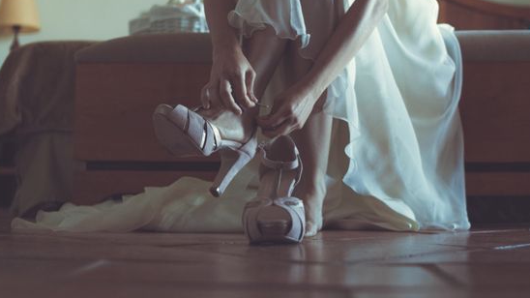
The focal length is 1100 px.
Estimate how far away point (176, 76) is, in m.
2.781
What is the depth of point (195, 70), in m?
2.779
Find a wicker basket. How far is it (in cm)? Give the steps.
Location: (170, 19)
Edges: (129, 25), (203, 15)
Span in the image = √((203 - 129)² + (25 - 15)²) = 75 px
True span ≈ 29.0 cm
Distance = focal length · true span / span in the image = 1100 · 29.0 / 75 = 425.3 cm
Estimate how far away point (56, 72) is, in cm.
326.1
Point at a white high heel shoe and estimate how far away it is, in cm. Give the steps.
Location: (277, 196)
Edges: (271, 242), (283, 135)
Span in the image = √((283 - 271)² + (242 - 135)²) = 108 px
True span ≈ 19.9 cm
Distance = focal length · true span / span in the image = 1100 · 19.9 / 108 = 202.7 cm
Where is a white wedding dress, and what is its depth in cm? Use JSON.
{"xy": [361, 100], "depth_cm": 244.6}
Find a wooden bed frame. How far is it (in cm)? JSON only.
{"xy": [182, 80], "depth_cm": 277.8}
